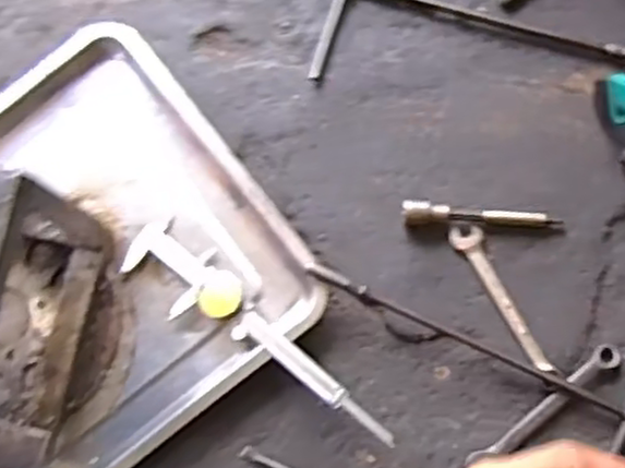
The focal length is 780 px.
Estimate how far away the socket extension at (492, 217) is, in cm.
66.9
